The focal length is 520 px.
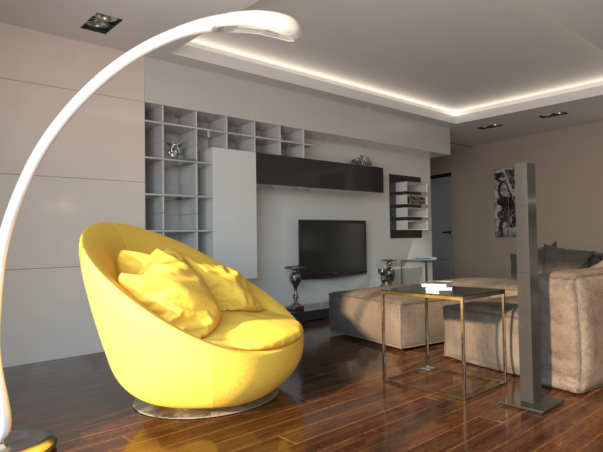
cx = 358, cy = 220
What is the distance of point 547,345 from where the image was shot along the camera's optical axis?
2.99 meters

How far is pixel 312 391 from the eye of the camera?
301cm

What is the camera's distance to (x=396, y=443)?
223 cm

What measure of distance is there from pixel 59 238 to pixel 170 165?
1253mm

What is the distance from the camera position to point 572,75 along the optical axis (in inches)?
231

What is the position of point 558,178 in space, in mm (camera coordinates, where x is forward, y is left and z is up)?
(7942, -3068, 648)

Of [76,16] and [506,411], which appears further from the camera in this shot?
[76,16]

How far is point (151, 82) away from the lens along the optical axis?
14.9 ft

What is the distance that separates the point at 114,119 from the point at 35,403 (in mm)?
2358

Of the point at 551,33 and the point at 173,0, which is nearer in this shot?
the point at 173,0

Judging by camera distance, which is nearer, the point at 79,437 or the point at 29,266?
the point at 79,437

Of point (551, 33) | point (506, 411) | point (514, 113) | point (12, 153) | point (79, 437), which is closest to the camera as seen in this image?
point (79, 437)

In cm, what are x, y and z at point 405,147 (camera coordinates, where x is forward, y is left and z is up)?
(700, -64, 99)

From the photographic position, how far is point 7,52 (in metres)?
3.79

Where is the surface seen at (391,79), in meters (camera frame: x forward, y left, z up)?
(5.90, -0.38, 1.61)

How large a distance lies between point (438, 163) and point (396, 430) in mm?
8079

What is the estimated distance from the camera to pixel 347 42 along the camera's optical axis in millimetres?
4775

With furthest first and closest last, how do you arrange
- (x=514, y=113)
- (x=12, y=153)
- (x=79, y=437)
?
(x=514, y=113) > (x=12, y=153) > (x=79, y=437)

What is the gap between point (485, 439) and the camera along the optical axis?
2258 mm

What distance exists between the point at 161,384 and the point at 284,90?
389 cm

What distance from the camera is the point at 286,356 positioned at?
8.84 feet

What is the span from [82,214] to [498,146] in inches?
265

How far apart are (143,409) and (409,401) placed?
4.59 ft
